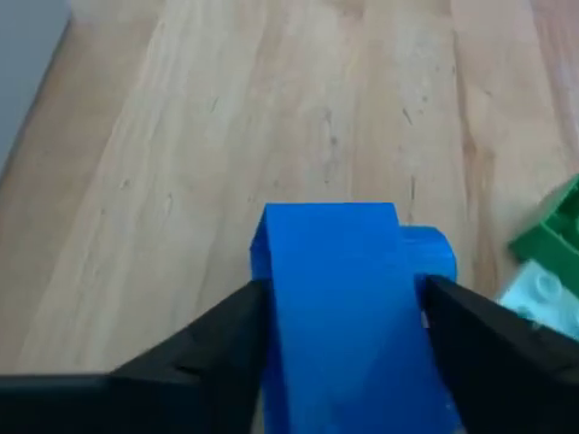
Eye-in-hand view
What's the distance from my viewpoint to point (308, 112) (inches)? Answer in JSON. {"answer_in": 5.8}
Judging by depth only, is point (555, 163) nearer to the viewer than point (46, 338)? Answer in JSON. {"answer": false}
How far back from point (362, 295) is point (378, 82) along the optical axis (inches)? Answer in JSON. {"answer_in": 2.5}
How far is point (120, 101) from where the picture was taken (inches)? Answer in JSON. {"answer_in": 5.6}
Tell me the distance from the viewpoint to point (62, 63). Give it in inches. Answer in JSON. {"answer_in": 5.7}
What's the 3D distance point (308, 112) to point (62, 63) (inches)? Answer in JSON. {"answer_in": 3.6}
